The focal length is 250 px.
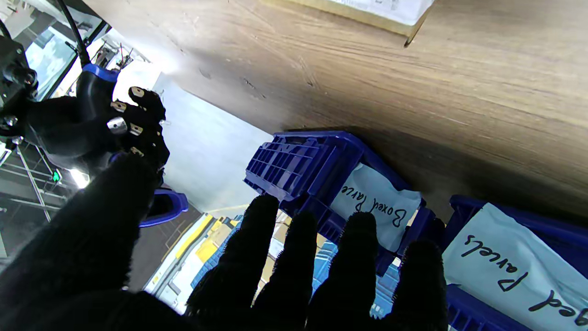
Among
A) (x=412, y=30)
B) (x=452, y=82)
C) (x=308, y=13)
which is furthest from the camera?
(x=308, y=13)

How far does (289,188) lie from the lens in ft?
1.183

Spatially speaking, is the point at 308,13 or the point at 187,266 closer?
the point at 308,13

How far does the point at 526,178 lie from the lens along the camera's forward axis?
0.706 ft

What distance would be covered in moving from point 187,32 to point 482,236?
48.6cm

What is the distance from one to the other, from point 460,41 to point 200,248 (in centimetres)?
71.4

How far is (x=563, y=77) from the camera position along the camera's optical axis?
0.130 meters

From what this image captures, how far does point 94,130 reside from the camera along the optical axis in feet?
0.726

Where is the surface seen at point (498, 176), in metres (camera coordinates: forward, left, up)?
(0.238, -0.207, -0.007)

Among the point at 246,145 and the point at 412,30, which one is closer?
the point at 412,30

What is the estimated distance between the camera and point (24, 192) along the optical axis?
3601 millimetres

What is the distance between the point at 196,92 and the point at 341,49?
2.286 feet

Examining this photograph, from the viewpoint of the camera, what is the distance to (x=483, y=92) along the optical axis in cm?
16.8

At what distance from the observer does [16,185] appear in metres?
3.561

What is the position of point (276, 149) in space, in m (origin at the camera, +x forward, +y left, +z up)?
(0.492, 0.011, 0.041)

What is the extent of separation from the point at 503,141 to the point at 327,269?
440 mm

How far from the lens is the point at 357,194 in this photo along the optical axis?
0.359 metres

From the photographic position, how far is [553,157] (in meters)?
0.179

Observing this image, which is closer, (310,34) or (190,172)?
(310,34)

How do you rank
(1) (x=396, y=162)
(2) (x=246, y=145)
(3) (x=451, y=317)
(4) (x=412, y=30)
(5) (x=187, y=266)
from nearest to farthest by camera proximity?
(4) (x=412, y=30) < (3) (x=451, y=317) < (1) (x=396, y=162) < (5) (x=187, y=266) < (2) (x=246, y=145)

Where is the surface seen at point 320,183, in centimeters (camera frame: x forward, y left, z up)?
(32.2, -4.9, -1.8)

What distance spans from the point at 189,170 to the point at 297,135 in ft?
1.794

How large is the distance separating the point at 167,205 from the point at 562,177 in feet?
1.070
